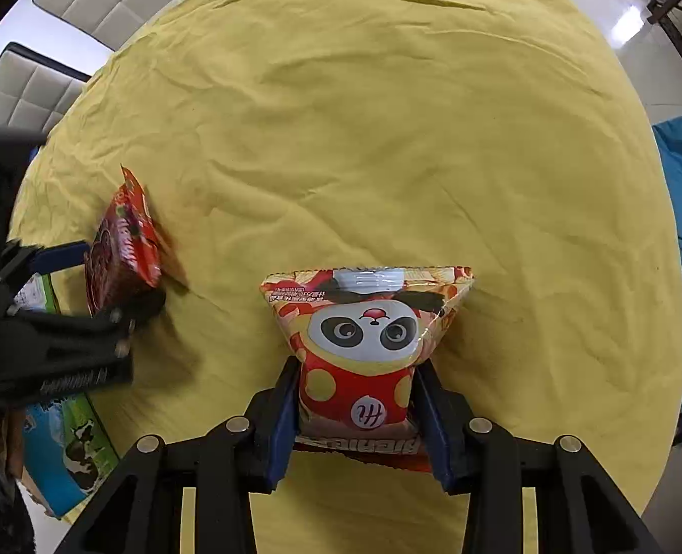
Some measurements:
Please tell me the depth of point (x=155, y=101) as seen from the camera. In centimetres, please. A rough figure will do. Spell it out.
sixteen centimetres

Depth ordering question: point (x=275, y=461) in front of point (x=489, y=39) relative to the camera?
yes

What distance is point (x=617, y=235) from the camera at (centimetres)? A rough figure will do. Spell it out.
ten centimetres

If I'm looking through this camera, how far away is point (x=566, y=293) (centimetres)? A rough figure will do. Spell it out.
eleven centimetres

Depth reading at point (x=531, y=396) (centimetres)? A rough figure will do. Spell it out.
twelve centimetres

So how far away from us is point (x=563, y=126) in this picture (centimetres)? A rough figure will do. Spell it out.
ten centimetres

